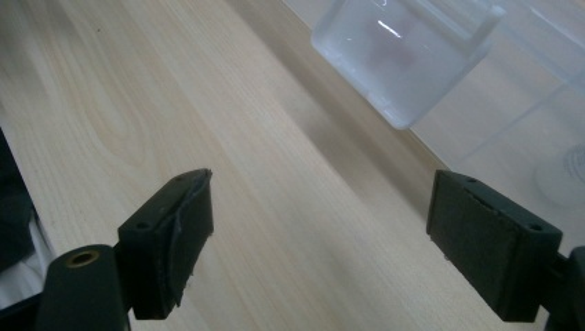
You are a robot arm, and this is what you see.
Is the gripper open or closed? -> The gripper is open.
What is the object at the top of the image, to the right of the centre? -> It is a translucent, whitish plastic container.
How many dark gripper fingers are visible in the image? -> Two gripper fingers
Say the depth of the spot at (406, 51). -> 12.6 cm
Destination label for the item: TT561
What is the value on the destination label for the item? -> TT561
